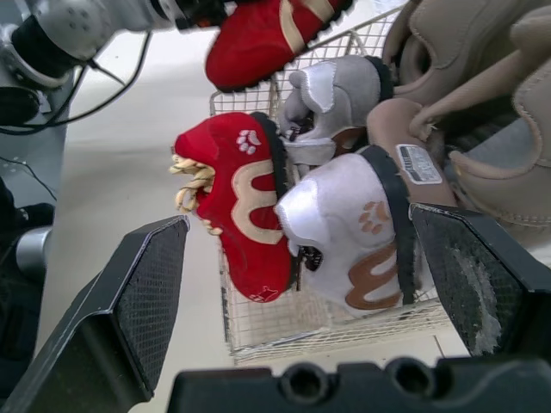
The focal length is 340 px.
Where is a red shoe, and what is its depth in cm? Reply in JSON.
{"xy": [232, 152], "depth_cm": 21.4}
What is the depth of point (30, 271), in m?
0.417
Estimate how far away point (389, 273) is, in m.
0.182
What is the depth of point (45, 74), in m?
0.335
